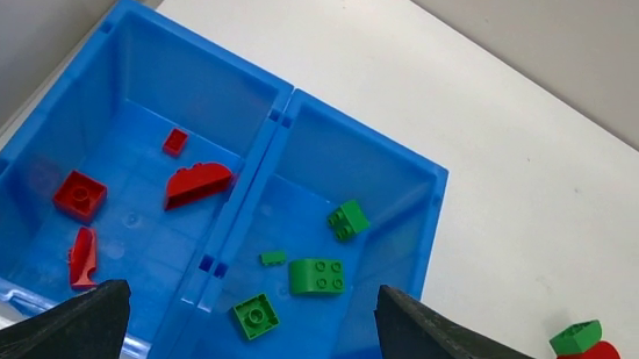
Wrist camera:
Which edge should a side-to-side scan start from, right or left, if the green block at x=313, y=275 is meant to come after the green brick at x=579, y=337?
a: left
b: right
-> b: right
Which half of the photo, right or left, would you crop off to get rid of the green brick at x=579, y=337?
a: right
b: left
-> a: right
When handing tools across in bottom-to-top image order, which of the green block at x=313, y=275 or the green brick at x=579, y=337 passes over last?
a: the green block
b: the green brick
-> a: the green block
